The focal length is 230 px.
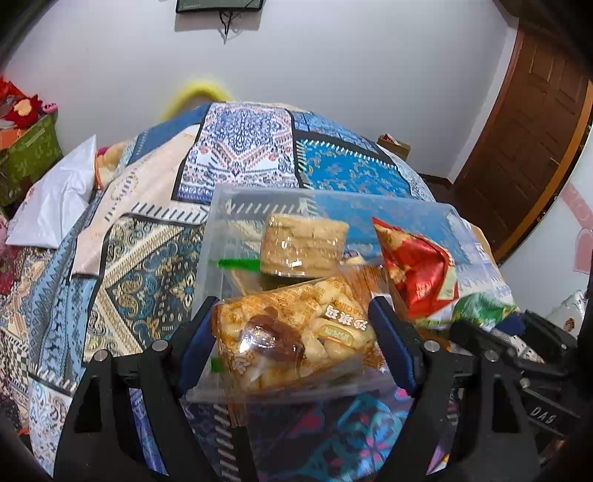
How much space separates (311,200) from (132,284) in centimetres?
23.4

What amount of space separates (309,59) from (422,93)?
0.804 m

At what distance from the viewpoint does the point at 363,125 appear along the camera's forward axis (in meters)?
1.274

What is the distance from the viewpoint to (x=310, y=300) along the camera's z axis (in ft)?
0.338

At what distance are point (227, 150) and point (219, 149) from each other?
12 mm

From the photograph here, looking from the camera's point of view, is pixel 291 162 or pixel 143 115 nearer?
pixel 291 162

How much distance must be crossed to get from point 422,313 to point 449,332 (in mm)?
28

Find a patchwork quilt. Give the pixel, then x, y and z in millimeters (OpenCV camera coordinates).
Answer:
(237, 159), at (-89, -118, 315)

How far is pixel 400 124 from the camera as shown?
4.270ft

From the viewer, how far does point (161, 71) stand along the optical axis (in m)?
0.738

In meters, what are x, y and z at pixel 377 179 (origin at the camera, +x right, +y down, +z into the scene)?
(0.144, -0.108, 0.380)

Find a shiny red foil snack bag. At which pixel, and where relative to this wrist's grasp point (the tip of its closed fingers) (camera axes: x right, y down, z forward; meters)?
(418, 267), offset (0.095, -0.013, 0.029)

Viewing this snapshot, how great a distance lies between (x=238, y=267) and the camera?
17.1 cm

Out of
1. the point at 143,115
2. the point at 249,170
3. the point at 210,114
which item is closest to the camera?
the point at 249,170

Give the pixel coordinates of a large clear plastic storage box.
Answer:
[222,230]

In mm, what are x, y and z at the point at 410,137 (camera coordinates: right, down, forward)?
(822, -745, 1398)

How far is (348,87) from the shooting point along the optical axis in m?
1.060

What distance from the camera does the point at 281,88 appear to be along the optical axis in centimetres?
100.8

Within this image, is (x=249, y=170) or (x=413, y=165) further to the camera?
(x=413, y=165)

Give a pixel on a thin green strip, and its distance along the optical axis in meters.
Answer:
[239,264], 0.172 meters

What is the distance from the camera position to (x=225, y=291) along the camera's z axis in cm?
16.0
